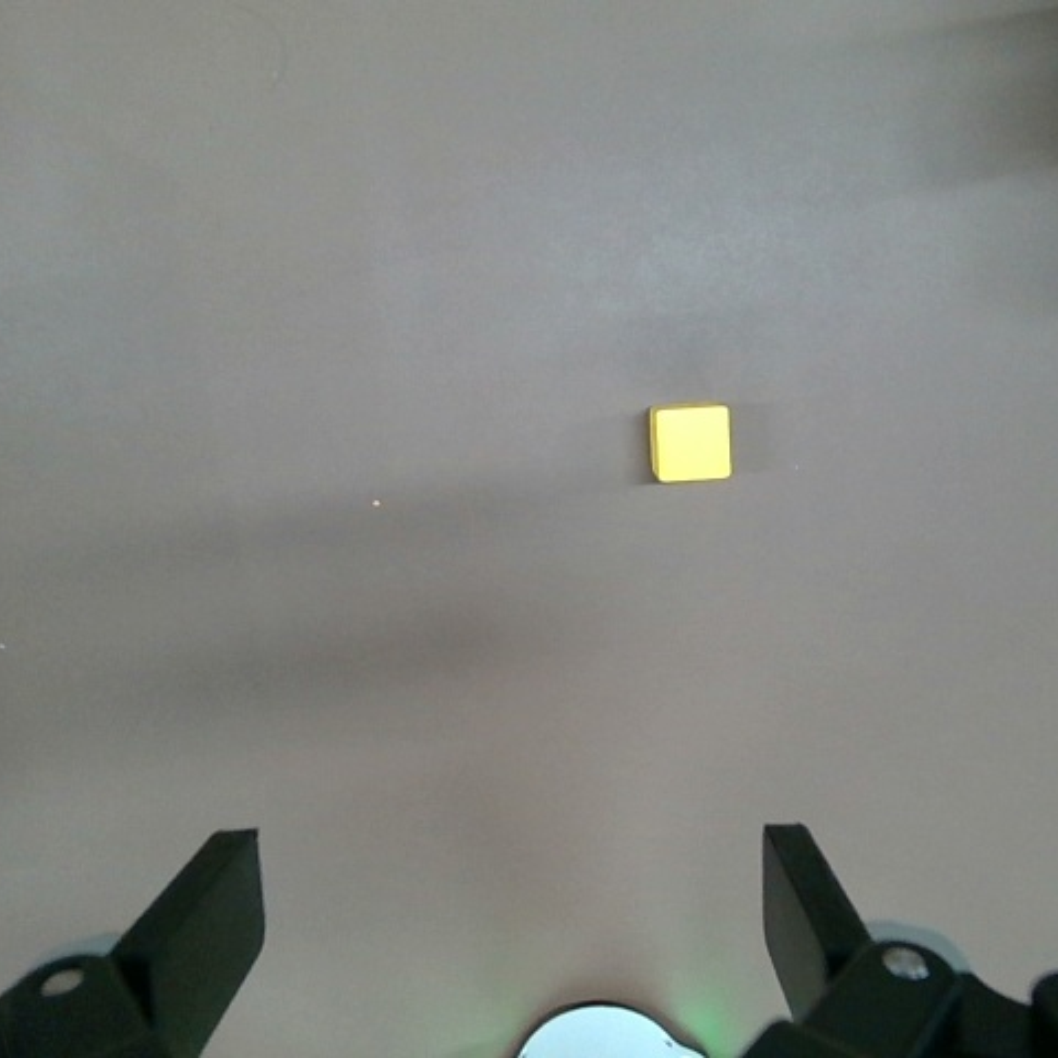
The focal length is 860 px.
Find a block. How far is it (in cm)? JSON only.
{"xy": [688, 435], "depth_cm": 57.9}
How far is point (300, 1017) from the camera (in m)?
0.730
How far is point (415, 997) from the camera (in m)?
0.726
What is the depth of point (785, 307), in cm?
61.0
